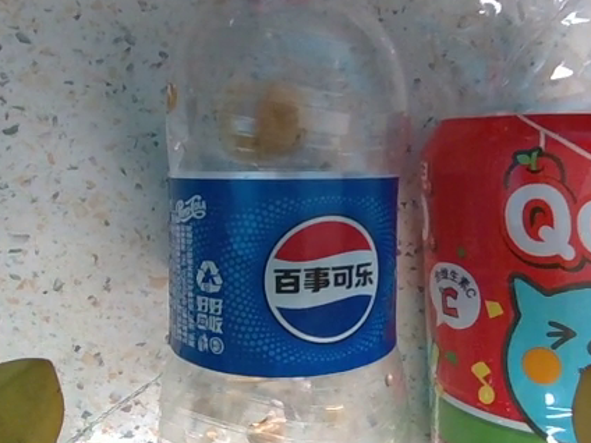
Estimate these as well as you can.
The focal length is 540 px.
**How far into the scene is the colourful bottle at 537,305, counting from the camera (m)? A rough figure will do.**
The colourful bottle at 537,305 sits about 0.13 m away.

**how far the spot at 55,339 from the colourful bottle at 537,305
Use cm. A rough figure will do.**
Around 13 cm, point to point.

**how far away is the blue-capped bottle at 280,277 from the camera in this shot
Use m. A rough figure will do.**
Somewhere near 0.11 m.

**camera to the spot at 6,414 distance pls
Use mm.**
About 81 mm from the camera.

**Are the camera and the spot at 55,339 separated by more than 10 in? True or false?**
False.

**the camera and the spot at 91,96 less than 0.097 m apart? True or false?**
False.

